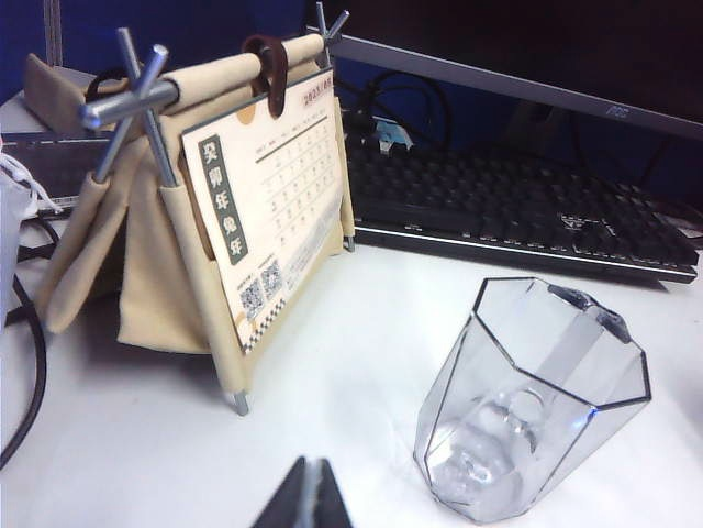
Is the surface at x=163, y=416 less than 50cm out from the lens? Yes
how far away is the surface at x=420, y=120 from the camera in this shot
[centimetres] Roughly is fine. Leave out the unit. 61
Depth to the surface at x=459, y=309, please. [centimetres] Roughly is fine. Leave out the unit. 39
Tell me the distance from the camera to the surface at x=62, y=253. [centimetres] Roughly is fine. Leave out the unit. 22
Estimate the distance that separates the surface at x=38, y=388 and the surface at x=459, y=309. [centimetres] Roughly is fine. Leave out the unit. 28
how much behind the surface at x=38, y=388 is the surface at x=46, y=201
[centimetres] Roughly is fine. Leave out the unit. 9
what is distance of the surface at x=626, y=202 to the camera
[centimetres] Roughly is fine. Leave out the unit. 54
